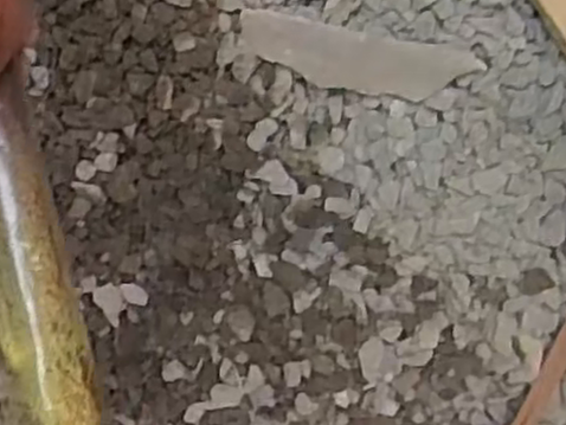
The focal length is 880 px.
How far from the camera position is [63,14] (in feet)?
2.61

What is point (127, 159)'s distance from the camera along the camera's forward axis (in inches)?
34.55

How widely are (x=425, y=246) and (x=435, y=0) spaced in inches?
8.60

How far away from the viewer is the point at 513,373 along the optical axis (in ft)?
2.60

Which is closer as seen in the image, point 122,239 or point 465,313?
point 465,313

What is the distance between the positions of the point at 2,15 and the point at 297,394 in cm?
55.0

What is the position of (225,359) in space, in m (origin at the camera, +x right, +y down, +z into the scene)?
(-0.055, 0.139, 0.857)

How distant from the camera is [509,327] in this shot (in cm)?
78.1

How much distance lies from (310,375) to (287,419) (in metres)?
0.05

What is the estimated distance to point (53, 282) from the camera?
392 millimetres

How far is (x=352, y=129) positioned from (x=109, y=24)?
248 mm

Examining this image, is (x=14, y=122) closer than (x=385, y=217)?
Yes

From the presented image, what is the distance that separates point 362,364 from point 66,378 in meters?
0.47

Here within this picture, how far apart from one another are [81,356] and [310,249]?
0.45 m

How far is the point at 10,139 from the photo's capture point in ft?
1.28

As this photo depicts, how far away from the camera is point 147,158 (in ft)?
2.88

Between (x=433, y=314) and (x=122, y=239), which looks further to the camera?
(x=122, y=239)

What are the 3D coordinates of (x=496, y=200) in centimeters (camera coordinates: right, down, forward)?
(18.7, -1.1, 77.2)

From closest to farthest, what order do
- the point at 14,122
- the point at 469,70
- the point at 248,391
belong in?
1. the point at 14,122
2. the point at 469,70
3. the point at 248,391

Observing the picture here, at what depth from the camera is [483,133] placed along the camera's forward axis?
0.77 meters

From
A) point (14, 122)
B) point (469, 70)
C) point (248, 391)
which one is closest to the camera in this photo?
point (14, 122)

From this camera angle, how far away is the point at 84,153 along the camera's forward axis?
86.4 cm

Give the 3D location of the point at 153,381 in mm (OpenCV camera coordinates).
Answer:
(-126, 163, 875)
